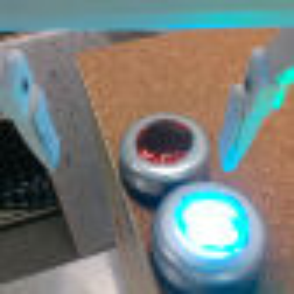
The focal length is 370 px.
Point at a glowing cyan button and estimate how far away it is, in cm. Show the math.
Position in the image: (211, 225)
Opposite edges: (176, 225), (246, 225)
Span in the image = 246 - 176 = 70 px
Real span ≈ 4.0 cm
Distance from the camera = focal length * real span / span in the image = 370 * 4.0 / 70 = 21.1 cm
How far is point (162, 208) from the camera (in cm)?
22.6
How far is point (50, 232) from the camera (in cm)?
181.3
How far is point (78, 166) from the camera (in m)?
1.346
